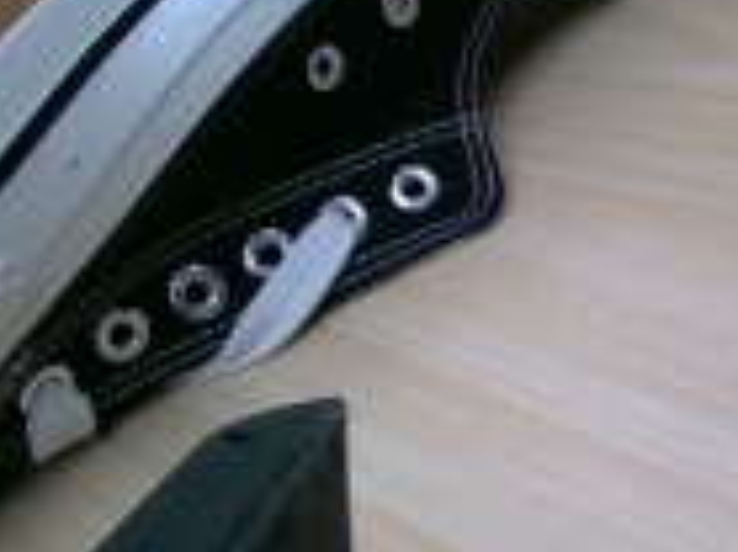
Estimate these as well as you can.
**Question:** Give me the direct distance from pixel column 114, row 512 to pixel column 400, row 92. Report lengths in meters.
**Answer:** 0.10

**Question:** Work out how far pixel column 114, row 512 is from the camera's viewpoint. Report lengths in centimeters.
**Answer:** 21

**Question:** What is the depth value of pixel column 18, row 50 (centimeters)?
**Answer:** 20

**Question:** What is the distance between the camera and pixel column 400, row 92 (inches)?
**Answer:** 10

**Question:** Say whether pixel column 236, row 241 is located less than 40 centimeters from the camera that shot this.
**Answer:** Yep

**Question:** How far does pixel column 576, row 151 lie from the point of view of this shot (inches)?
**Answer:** 10

